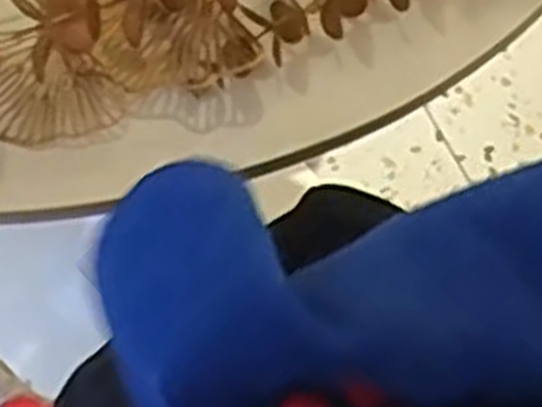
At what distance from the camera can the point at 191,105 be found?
1.466ft

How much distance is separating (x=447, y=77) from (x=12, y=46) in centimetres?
18.9

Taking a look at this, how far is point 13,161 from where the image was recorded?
1.420ft

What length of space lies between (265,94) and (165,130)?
4.6 centimetres

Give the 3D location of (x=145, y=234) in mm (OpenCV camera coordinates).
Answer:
(-41, 10, 341)

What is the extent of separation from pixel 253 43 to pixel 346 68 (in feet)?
0.14

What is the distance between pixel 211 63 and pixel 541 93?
95.9 centimetres

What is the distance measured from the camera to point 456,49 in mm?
462

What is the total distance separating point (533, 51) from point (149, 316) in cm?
110.1

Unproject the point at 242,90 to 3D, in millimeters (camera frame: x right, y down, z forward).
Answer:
(-12, -49, 453)

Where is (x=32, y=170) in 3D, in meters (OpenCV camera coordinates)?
(-0.099, -0.014, 0.431)

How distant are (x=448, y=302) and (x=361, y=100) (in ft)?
0.59

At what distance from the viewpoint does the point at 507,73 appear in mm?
1337

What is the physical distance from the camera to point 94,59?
45.1 cm

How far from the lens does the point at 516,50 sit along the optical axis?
1.33 metres

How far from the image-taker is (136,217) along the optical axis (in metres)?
0.35

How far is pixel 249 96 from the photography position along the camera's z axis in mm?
453

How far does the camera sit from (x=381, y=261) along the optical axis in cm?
28.8
